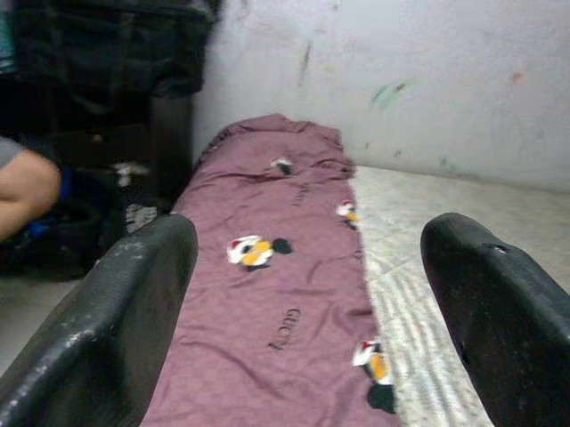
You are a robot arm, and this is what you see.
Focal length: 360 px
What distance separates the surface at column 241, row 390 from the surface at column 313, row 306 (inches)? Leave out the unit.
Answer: 7.9
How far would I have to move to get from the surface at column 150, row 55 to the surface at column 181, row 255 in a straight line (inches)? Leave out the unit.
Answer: 37.3
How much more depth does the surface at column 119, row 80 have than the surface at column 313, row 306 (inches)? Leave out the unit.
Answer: 10.3
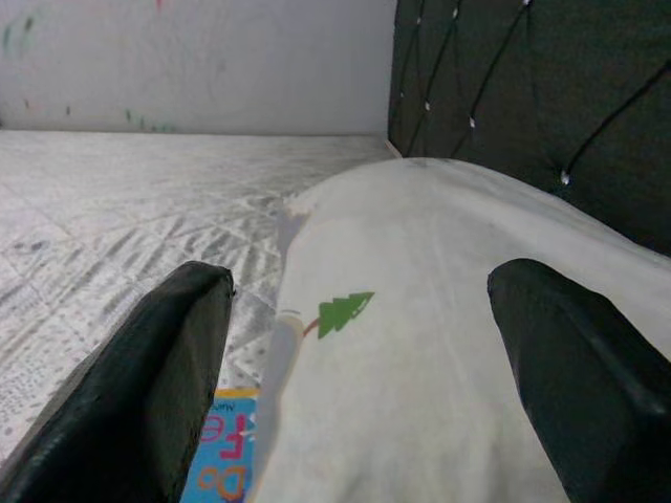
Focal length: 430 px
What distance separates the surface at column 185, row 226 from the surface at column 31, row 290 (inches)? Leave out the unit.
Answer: 9.6
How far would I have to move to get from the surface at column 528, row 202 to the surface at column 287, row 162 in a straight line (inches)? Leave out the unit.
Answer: 30.9
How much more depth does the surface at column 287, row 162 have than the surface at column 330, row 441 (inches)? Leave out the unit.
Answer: 33.9
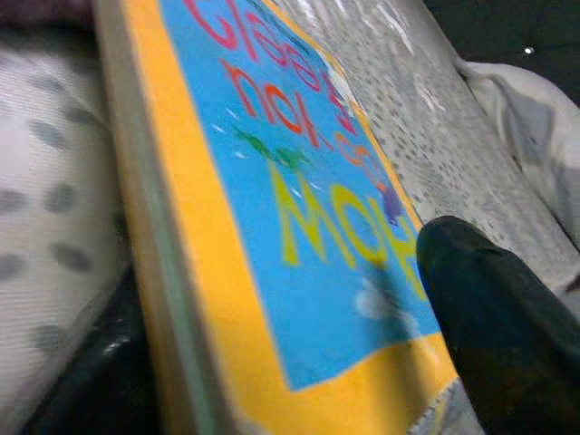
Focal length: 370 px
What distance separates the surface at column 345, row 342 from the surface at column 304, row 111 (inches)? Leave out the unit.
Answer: 3.6
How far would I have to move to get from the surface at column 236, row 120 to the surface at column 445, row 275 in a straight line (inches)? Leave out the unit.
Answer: 2.5
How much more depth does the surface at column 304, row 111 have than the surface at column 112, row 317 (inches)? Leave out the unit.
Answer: 3.0
